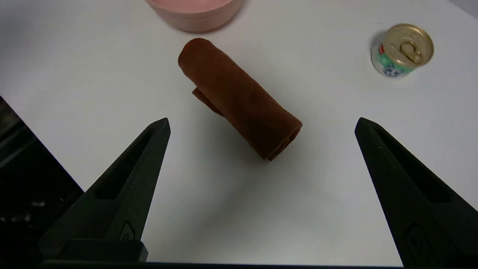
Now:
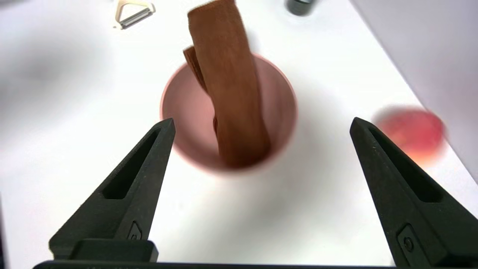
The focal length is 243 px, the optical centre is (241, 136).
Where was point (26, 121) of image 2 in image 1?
[15, 66]
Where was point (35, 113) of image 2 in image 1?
[20, 57]
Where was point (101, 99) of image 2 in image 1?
[77, 27]
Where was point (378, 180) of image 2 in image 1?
on the gripper
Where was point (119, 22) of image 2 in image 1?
out of view
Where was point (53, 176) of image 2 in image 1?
[64, 99]
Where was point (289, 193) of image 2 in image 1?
[272, 41]
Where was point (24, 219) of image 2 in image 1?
[57, 138]
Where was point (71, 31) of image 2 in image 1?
out of view
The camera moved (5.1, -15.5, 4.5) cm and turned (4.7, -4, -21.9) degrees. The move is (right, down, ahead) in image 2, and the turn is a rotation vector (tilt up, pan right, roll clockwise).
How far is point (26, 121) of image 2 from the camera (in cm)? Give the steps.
In image 1: (15, 66)
Lens distortion: small
Without the rotation = (15, 66) rotated by (-4.7, 4, 21.9) degrees = (85, 21)
Shift in y = 21 − 121 = -100 px
Pixels from centre = 21 − 136 = -115 px
Depth = (focal length × move down − pixels from centre × move ahead) ÷ shift = (243 × (-15.5) − (-115) × 4.5) ÷ (-100) = (-3766.5 − (-517.5)) ÷ (-100) = -3249 ÷ (-100) = 32.5 cm
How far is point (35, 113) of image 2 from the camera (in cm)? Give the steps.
In image 1: (20, 57)
Lens distortion: small
Without the rotation = (20, 57) rotated by (-4.7, 4, 21.9) degrees = (93, 15)
Shift in y = 15 − 113 = -98 px
Pixels from centre = 15 − 136 = -121 px
Depth = (focal length × move down − pixels from centre × move ahead) ÷ shift = (243 × (-15.5) − (-121) × 4.5) ÷ (-98) = (-3766.5 − (-544.5)) ÷ (-98) = -3222 ÷ (-98) = 32.9 cm
